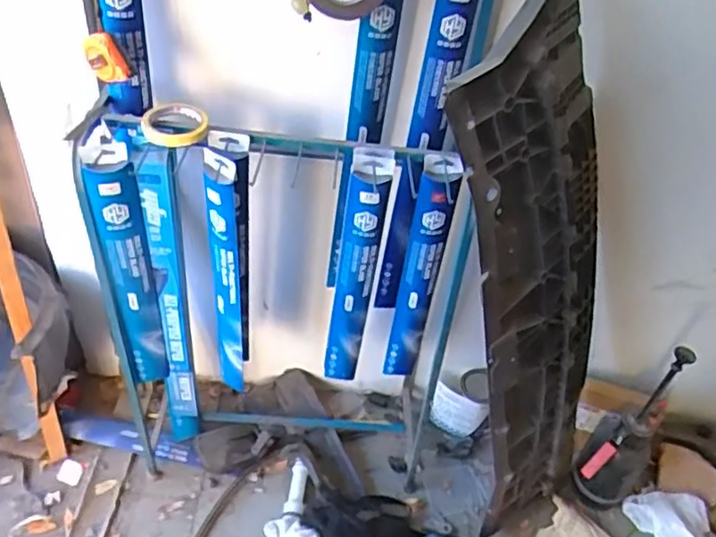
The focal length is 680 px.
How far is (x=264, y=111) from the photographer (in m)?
1.220

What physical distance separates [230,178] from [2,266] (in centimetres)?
60.6

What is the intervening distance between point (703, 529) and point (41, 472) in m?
1.470

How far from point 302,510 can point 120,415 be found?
0.506 metres

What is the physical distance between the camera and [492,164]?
37.64 inches

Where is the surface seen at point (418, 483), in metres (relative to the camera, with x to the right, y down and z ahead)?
(0.140, 0.500, 1.573)

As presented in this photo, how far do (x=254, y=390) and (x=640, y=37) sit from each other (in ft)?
3.834

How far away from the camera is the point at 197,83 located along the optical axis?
3.845 feet

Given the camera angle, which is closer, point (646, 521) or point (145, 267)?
point (145, 267)

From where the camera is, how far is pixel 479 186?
3.141 feet

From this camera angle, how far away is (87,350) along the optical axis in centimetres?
162.8

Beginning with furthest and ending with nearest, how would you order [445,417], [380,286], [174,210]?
[445,417]
[380,286]
[174,210]

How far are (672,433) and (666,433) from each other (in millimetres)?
21

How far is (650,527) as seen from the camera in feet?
4.951

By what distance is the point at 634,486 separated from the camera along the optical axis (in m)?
1.556

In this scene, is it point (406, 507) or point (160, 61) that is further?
point (406, 507)

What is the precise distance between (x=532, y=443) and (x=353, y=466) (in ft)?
1.374

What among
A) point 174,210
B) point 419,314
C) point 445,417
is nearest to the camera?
point 174,210

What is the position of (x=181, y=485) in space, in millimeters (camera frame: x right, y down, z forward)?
(-392, 484, 1503)

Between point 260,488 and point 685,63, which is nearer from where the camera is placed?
point 685,63

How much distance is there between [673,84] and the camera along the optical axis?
3.875 ft

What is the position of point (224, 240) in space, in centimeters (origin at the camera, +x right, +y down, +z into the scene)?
(-20.9, -4.4, 105.6)

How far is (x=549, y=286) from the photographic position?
1.184m
